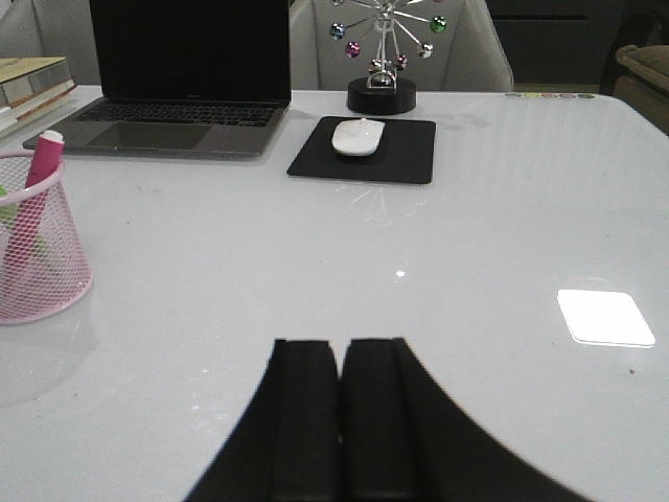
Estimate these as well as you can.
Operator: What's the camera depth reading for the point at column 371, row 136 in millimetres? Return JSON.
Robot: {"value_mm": 622}
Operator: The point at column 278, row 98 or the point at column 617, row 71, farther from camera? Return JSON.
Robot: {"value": "point at column 617, row 71"}
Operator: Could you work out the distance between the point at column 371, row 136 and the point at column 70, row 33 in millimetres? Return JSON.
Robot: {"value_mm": 866}
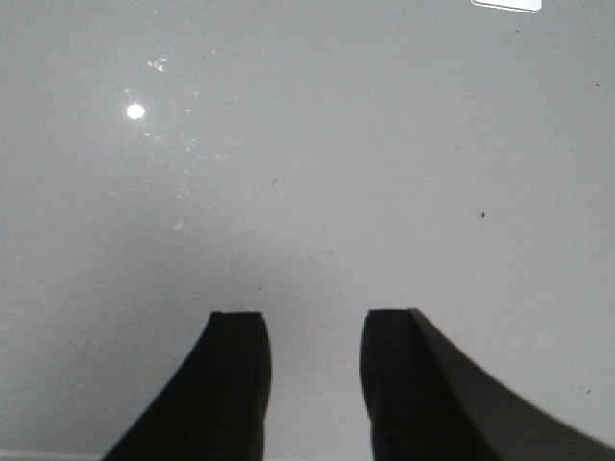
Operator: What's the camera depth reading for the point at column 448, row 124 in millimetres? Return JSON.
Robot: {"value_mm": 363}
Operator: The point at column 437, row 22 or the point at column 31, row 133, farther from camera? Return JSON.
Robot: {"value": "point at column 437, row 22"}
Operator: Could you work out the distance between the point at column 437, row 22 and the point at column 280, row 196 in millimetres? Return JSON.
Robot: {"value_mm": 207}
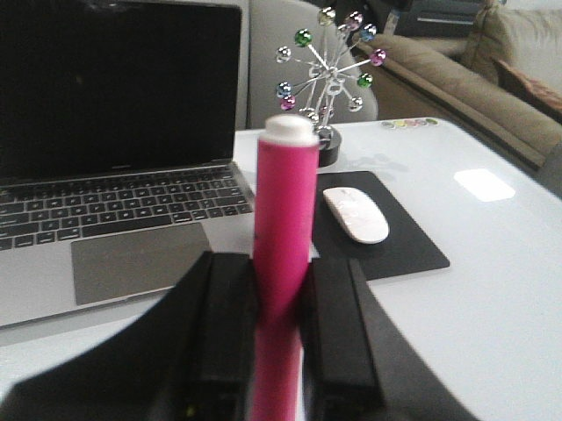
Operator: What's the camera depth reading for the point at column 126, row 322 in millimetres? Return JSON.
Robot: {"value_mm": 394}
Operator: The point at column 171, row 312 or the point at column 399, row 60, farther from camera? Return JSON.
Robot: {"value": "point at column 399, row 60"}
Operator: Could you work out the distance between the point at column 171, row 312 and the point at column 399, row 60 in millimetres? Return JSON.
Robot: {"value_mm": 1573}
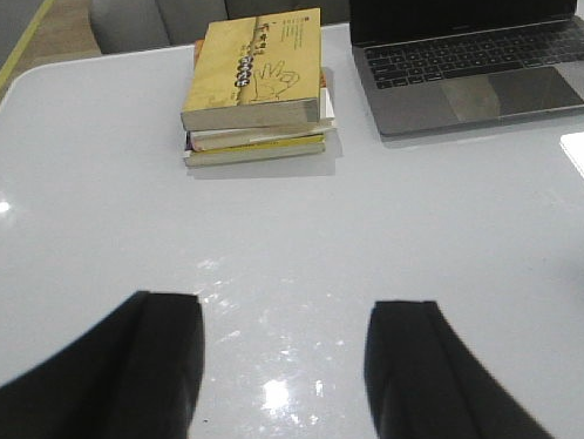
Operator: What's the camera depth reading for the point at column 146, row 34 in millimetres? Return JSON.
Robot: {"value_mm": 1014}
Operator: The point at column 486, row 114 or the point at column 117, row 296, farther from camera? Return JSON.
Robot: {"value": "point at column 486, row 114"}
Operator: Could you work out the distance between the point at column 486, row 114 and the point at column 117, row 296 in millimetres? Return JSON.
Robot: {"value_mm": 421}
